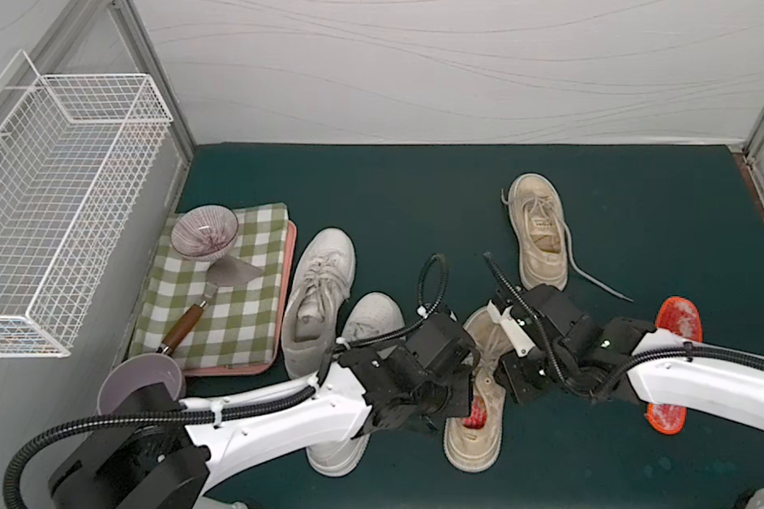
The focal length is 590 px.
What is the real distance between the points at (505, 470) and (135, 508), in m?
0.535
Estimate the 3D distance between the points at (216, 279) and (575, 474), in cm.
65.0
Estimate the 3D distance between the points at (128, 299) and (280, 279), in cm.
26.9
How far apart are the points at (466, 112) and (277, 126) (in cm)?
39.6
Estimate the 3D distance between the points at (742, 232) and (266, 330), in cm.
87.3
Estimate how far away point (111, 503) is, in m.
0.439
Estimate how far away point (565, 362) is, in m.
0.661
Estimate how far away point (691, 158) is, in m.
1.242
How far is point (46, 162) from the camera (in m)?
0.776
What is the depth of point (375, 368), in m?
0.629
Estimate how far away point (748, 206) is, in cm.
115.8
